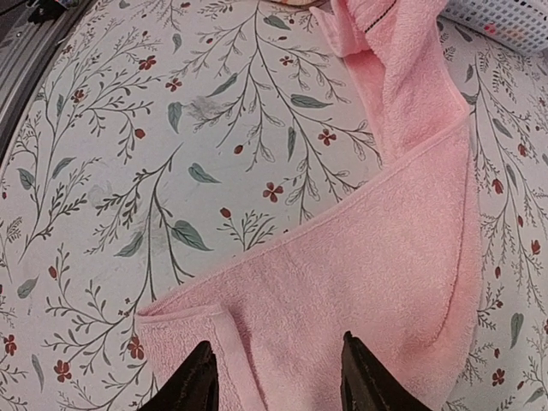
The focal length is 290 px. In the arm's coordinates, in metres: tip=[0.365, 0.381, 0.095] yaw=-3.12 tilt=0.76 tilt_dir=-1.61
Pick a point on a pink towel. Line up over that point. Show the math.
Pink towel: pixel (383, 269)
Going straight down, the gripper lands at: (271, 327)
Gap right in the image ≈ 0.078 m
Gap up in the image ≈ 0.035 m
Image right, in the arm's axes = (cos(yaw), sin(yaw)) = (cos(-3.12), sin(-3.12)) = (-1.000, -0.022)
Image up, in the arm's axes = (-sin(yaw), cos(yaw)) = (0.022, -1.000)
Move = gap right × image right + gap up × image up = 0.078 × (-1.000, -0.022) + 0.035 × (0.022, -1.000) = (-0.077, -0.037) m
Target = tip + move = (0.365, 0.381) + (-0.077, -0.037) = (0.288, 0.344) m
Length of the move = √((-0.077)² + (-0.037)²) = 0.085 m
Lined up already (within 0.02 m)? 0.085 ≥ 0.02, so no
